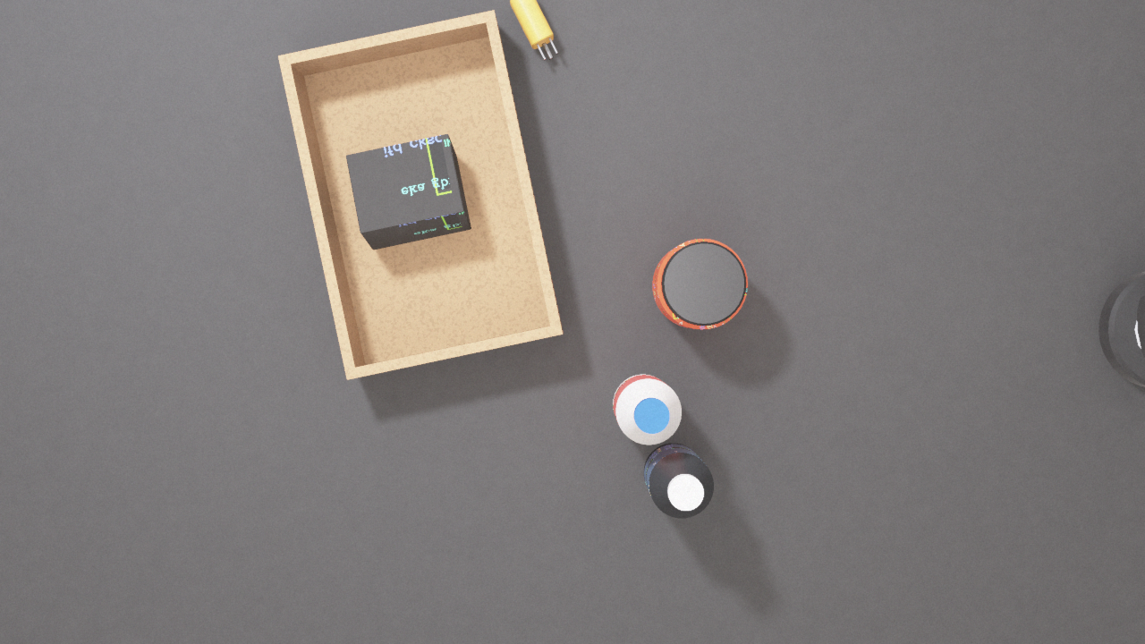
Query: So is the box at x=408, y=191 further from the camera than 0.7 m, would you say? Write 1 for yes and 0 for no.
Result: 1
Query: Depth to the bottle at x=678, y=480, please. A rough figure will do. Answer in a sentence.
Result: The estimated depth of the bottle at x=678, y=480 from the camera is 1.3 m.
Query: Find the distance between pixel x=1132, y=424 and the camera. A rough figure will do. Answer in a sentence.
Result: The distance between the lens and pixel x=1132, y=424 is 1.5 m.
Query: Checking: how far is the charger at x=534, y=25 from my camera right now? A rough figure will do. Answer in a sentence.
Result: From the look of it, the charger at x=534, y=25 is 1.5 m from the camera.
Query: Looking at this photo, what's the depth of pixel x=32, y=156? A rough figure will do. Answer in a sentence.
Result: Seen from the camera, pixel x=32, y=156 lies at a depth of 1.5 m.
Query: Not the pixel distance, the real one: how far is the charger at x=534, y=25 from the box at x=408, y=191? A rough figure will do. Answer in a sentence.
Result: The segment joining the charger at x=534, y=25 and the box at x=408, y=191 has a length of 0.2 m.
